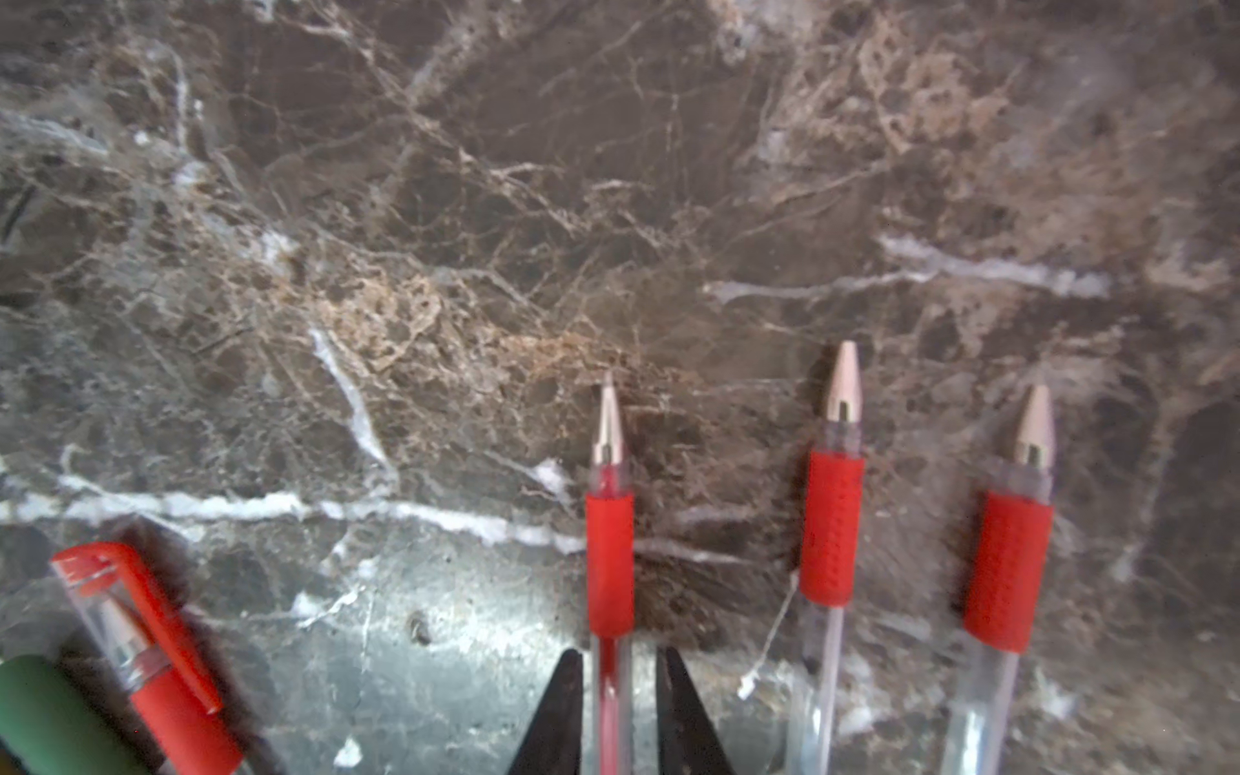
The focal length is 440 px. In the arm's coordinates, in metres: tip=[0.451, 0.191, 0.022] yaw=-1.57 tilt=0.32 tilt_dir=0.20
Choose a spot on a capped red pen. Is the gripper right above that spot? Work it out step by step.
Capped red pen: at (134, 624)
Spot straight below the gripper: (617, 632)
Error right in the image: about -0.120 m
Error up in the image: about -0.006 m
Image right, in the arm's axes = (cos(yaw), sin(yaw)) = (cos(-1.57), sin(-1.57)) = (0.001, -1.000)
Image up, in the arm's axes = (-sin(yaw), cos(yaw)) = (1.000, 0.001)
Move = error right * image right + error up * image up = -0.120 * (0.001, -1.000) + (-0.006) * (1.000, 0.001) = (-0.006, 0.120) m
Goal = tip + move = (0.451, 0.191) + (-0.006, 0.120) = (0.445, 0.311) m
Length of the move = sqrt((-0.006)^2 + 0.120^2) = 0.120 m
Lined up (within 0.02 m)? 0.120 >= 0.02, so no
